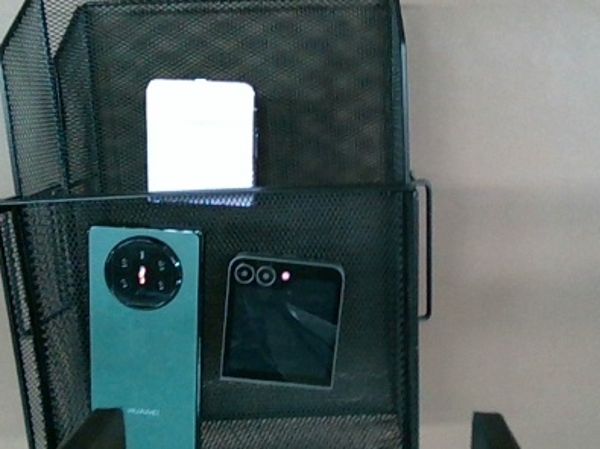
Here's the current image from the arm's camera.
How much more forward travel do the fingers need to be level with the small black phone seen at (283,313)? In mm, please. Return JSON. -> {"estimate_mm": 199}
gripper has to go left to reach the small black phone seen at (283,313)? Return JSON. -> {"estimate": true}
